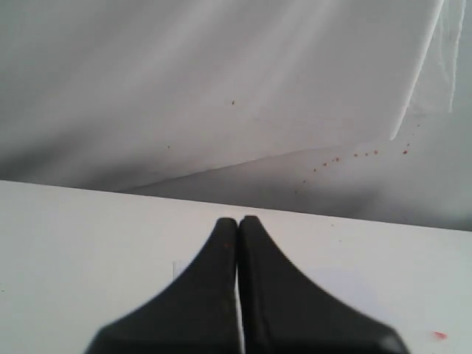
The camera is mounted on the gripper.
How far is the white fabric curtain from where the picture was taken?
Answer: Roughly 700 millimetres
